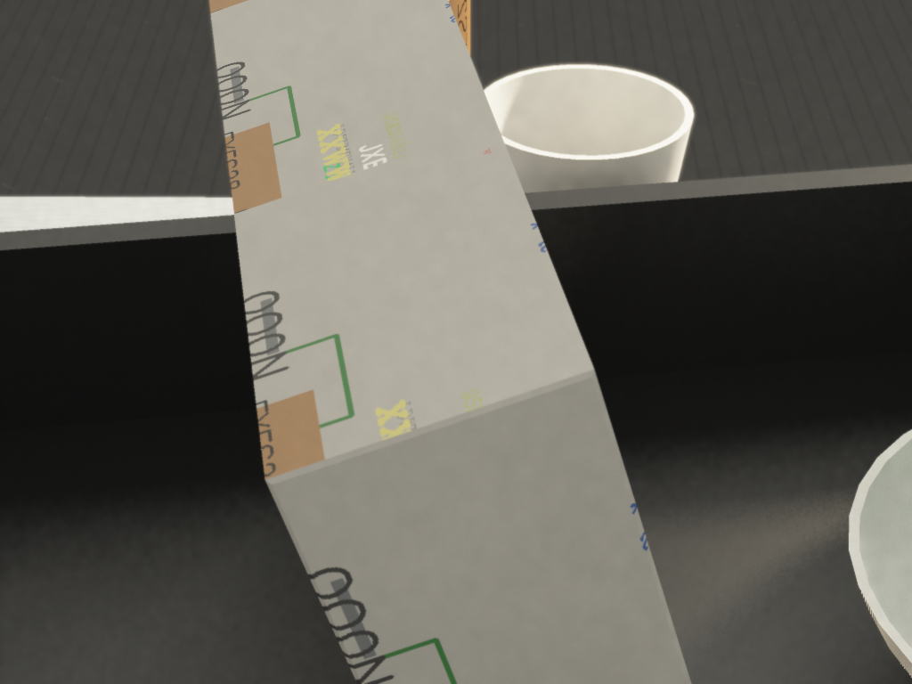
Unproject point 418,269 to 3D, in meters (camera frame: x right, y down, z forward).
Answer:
(-0.007, -0.013, 0.344)

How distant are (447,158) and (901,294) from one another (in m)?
0.357

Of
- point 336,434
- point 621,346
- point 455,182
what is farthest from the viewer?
point 621,346

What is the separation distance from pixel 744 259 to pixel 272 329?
1.174ft

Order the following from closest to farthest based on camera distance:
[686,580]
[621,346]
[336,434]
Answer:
1. [336,434]
2. [686,580]
3. [621,346]

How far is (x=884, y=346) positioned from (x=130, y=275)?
27.8 centimetres

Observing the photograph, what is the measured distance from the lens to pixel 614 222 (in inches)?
25.79

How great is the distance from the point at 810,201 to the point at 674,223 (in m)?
0.049

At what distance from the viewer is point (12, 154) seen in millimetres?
2662

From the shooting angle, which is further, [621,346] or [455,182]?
[621,346]

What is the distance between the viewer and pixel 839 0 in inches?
123.46

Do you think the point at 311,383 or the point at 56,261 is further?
the point at 56,261

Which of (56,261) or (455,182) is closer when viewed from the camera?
(455,182)

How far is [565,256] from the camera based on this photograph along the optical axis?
65.9 cm

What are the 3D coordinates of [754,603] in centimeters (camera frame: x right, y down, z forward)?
(9.2, 8.1, 58.3)

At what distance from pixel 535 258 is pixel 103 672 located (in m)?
0.275

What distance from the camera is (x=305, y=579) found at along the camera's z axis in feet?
1.946

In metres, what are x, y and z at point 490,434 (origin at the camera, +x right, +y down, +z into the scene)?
(0.006, 0.015, 0.307)

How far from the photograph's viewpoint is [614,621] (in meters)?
0.333

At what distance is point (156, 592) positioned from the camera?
0.588m

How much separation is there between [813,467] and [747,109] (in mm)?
2197

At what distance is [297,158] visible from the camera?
0.393 meters

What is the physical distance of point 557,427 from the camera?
30.8 cm
